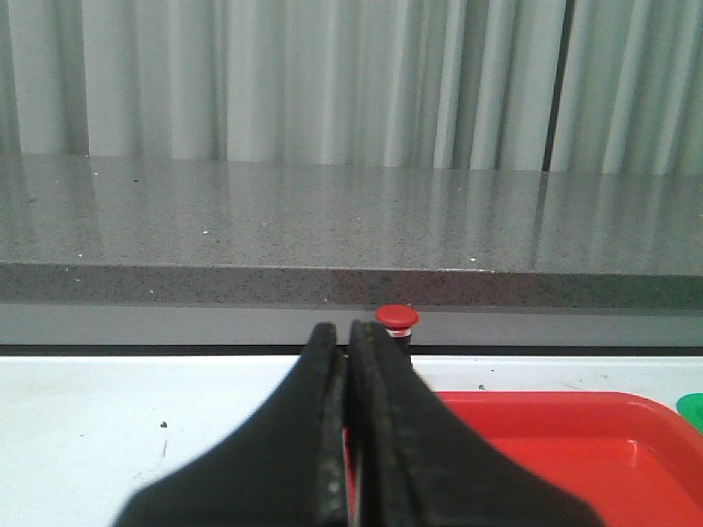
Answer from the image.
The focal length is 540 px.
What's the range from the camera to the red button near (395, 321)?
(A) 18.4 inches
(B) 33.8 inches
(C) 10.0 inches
(A)
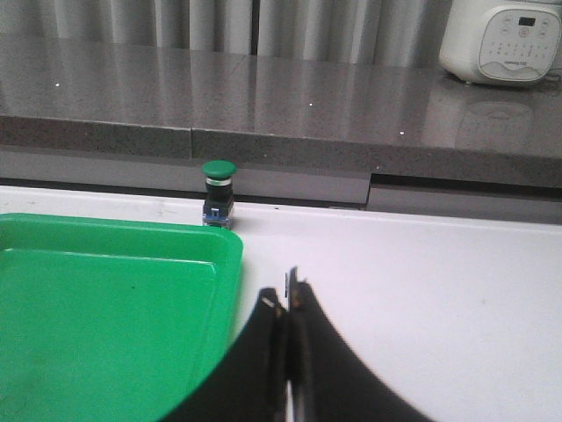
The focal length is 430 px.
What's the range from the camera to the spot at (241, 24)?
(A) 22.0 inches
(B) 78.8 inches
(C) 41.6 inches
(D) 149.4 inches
(C)
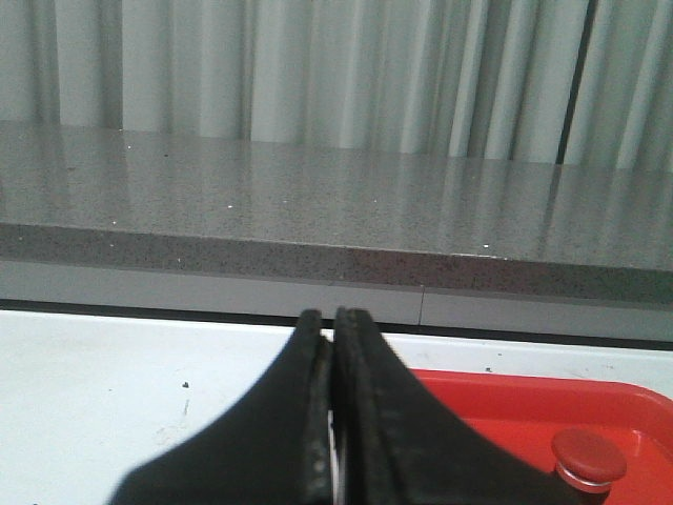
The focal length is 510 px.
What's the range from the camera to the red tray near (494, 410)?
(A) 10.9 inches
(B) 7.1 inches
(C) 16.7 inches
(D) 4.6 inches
(C)
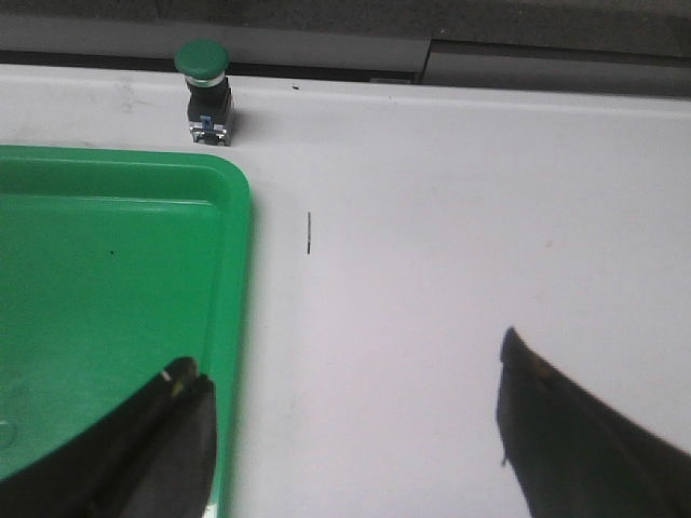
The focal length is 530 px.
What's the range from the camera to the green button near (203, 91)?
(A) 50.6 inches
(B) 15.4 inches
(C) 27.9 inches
(B)
